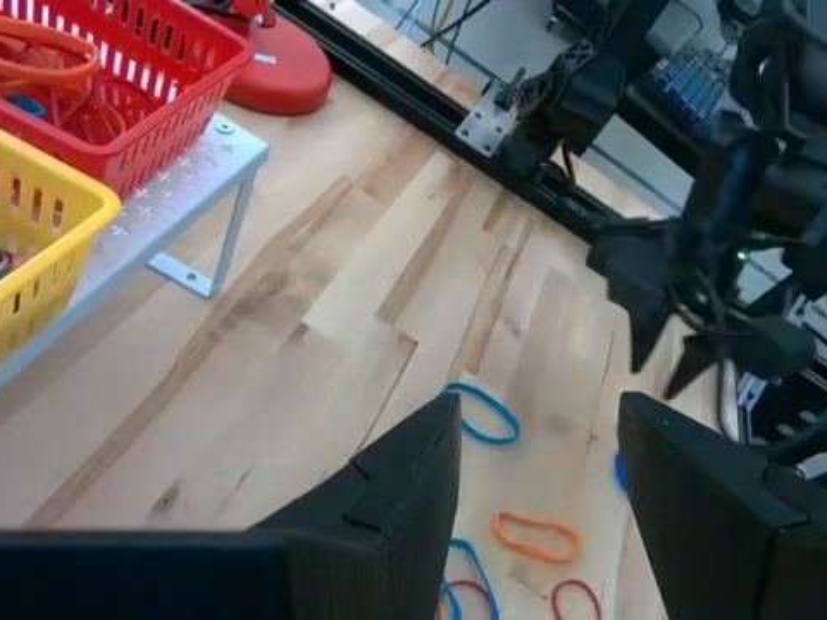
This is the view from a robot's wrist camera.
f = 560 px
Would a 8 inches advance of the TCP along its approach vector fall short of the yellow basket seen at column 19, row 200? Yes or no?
no
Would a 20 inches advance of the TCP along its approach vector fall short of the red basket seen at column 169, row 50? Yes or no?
no
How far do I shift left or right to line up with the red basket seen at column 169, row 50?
left: 170 millimeters
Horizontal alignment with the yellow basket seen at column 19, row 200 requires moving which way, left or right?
left
